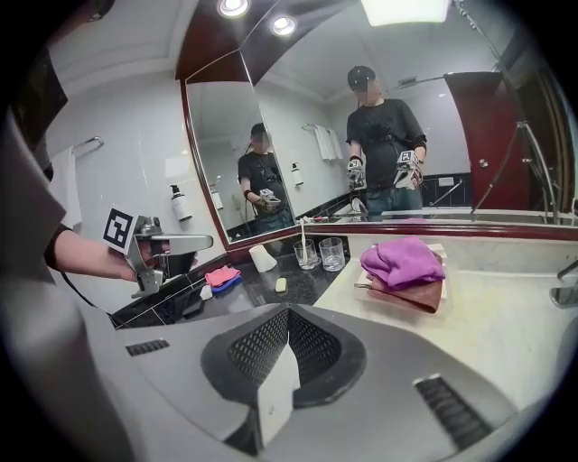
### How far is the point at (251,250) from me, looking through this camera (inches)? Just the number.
22.4

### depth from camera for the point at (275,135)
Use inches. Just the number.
34.0

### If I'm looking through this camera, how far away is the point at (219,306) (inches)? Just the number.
16.2

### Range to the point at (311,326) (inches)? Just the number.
2.9

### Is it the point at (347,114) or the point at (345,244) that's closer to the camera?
point at (345,244)

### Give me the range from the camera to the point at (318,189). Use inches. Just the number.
47.0

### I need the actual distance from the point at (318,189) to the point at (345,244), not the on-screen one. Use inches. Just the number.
33.8

